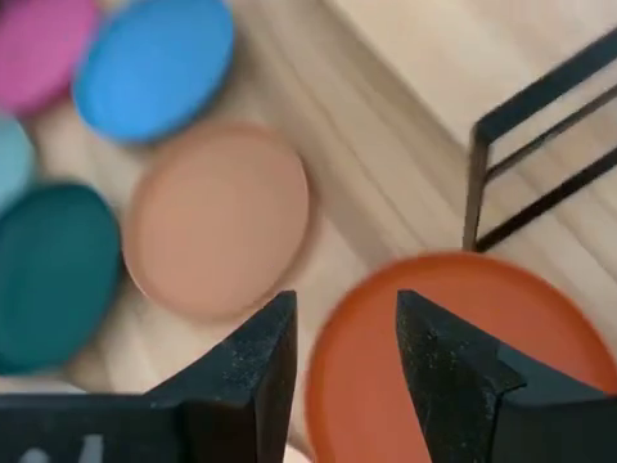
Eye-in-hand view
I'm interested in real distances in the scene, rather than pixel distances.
The direct distance between the spot at pixel (x=575, y=362) and the spot at pixel (x=598, y=290) works out to 6.1 cm.
Seen from the camera, the spot at pixel (x=320, y=52) lies at a depth of 42.0 cm.
The orange-red plate at (x=521, y=315) lies at roughly 28.0 cm from the camera.
Between the spot at pixel (x=491, y=196) and the spot at pixel (x=575, y=362), the one that lies farther from the camera is the spot at pixel (x=491, y=196).
The depth at the spot at pixel (x=598, y=290) is 29.1 cm.
The 3D distance between the orange-red plate at (x=521, y=315) and the spot at pixel (x=320, y=52) comes to 30.6 cm.
From the look of it, the spot at pixel (x=309, y=37) is 42.9 cm from the camera.
From the camera's viewpoint, the farther of the spot at pixel (x=253, y=138) and the spot at pixel (x=39, y=118) is the spot at pixel (x=39, y=118).
